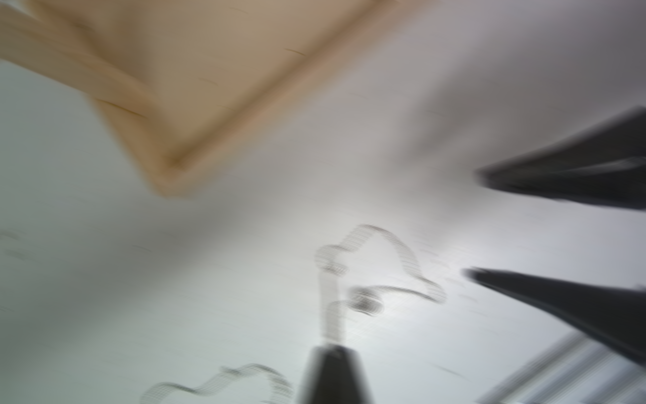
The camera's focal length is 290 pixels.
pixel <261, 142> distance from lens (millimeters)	223
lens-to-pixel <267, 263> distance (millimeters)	224
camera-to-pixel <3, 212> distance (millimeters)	226
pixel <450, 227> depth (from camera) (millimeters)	222
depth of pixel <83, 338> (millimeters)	227
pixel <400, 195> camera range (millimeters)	222
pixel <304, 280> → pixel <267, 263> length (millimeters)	31
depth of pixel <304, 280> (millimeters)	224
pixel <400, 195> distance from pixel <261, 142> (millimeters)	114
